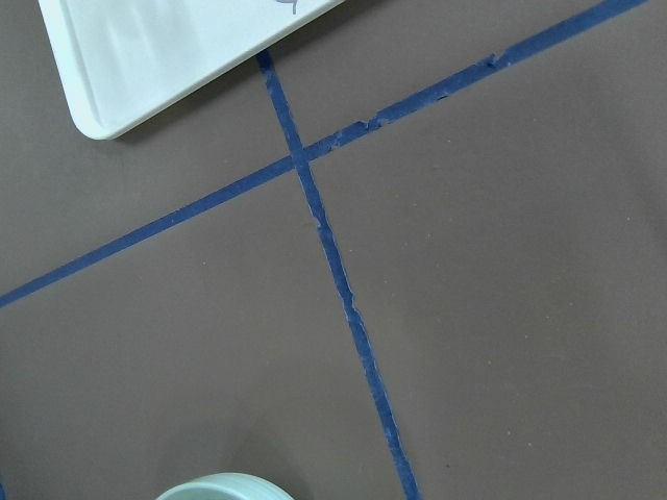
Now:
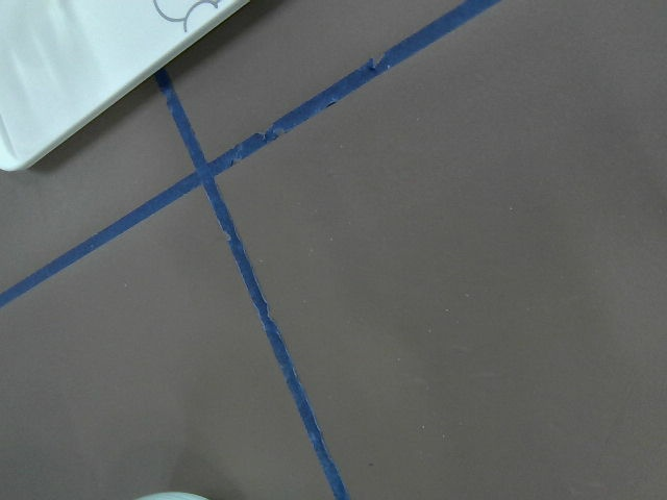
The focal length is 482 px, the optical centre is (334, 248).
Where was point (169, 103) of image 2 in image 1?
[268, 85]
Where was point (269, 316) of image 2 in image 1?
[353, 306]
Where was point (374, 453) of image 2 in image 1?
[453, 455]
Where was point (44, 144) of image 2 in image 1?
[135, 115]
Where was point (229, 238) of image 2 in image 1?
[319, 224]
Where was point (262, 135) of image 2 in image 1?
[364, 124]
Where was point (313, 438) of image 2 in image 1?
[388, 433]
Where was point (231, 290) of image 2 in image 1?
[316, 277]
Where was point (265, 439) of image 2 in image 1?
[336, 430]
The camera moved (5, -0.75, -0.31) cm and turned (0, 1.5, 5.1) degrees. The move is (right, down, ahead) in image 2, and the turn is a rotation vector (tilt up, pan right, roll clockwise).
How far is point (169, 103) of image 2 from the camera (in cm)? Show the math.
In image 1: (268, 85)
Lens distortion: small
Corrected for the turn = (268, 85) rotated by (0, -1.5, -5.1) degrees = (241, 91)
Parallax in x = 241 - 169 = 72 px
Pixels from centre = 241 - 334 = -93 px
Depth = (focal length * move right - pixels from centre * move ahead) / parallax = (482 * 5 - (-93) * (-0.31)) / 72 = (2410 - 28.83) / 72 = 2381.17 / 72 = 33.1 cm
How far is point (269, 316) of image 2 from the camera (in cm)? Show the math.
In image 1: (353, 306)
Lens distortion: small
Corrected for the turn = (353, 306) rotated by (0, -1.5, -5.1) degrees = (345, 305)
Parallax in x = 345 - 269 = 76 px
Pixels from centre = 345 - 334 = 11 px
Depth = (focal length * move right - pixels from centre * move ahead) / parallax = (482 * 5 - 11 * (-0.31)) / 76 = (2410 - (-3.41)) / 76 = 2413.41 / 76 = 31.8 cm
